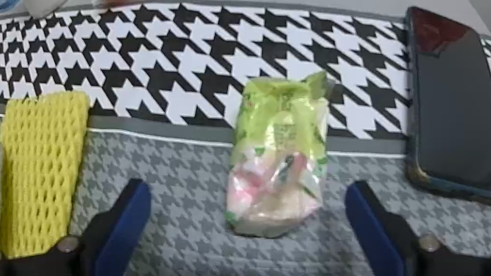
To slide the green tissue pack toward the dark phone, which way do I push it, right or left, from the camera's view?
Right
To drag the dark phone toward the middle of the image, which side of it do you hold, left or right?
Left
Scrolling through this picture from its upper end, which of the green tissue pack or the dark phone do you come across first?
The dark phone
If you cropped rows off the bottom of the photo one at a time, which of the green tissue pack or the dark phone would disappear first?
The green tissue pack
